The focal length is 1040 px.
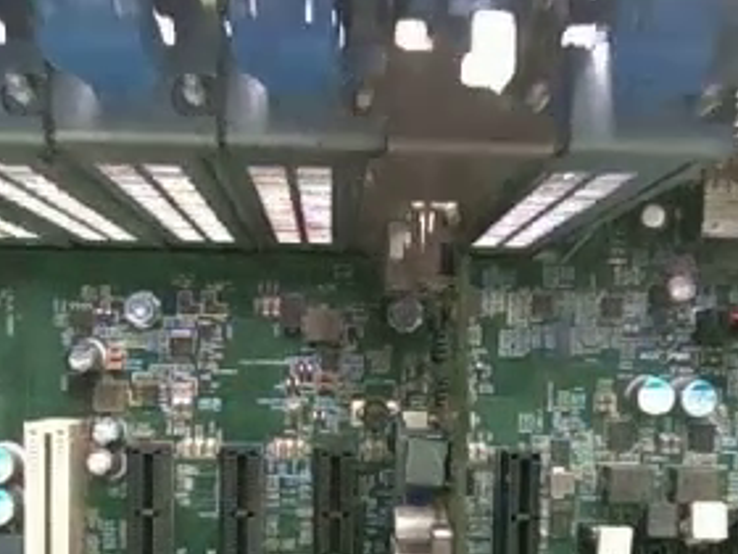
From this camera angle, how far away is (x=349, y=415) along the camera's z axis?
0.231m

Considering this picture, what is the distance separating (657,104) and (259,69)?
47mm

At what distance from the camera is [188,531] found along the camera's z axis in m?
0.226

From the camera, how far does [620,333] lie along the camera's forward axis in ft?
0.770

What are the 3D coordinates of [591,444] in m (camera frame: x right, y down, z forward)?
(0.050, 0.038, 0.232)

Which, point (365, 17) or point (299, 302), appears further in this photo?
point (299, 302)

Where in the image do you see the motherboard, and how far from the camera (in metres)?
(285,462), 0.229 metres

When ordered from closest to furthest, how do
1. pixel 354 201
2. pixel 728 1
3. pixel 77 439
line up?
pixel 728 1 < pixel 354 201 < pixel 77 439

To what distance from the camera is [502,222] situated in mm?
189

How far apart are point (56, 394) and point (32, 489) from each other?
0.023 metres

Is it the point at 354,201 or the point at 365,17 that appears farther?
the point at 354,201

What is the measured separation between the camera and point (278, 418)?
230 mm

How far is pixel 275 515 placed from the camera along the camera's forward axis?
22.8 centimetres

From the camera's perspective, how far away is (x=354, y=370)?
0.232m

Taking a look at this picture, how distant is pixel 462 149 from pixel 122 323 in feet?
0.404

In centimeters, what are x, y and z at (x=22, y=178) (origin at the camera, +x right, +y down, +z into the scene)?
(-4.9, -1.4, 15.1)

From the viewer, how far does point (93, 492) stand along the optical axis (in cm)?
22.5

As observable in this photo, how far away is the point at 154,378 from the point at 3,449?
0.036m
